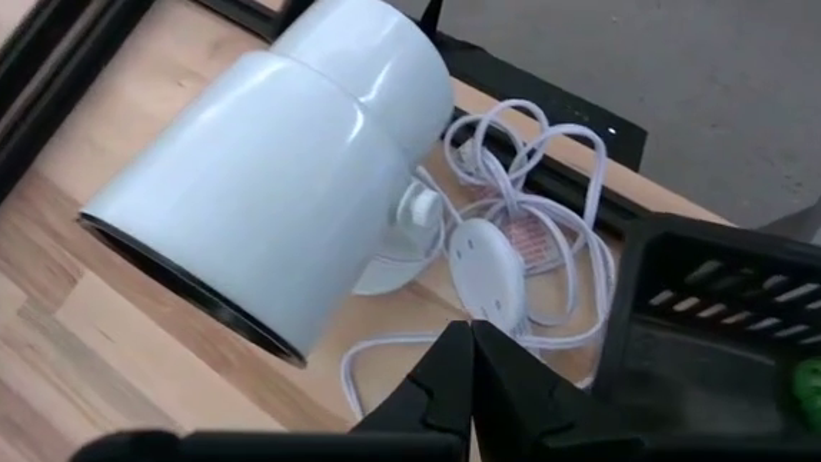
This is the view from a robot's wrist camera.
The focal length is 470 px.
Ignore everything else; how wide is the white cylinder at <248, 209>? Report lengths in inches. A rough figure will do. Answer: 4 in
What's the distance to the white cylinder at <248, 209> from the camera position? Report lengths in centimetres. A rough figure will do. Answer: 16 cm
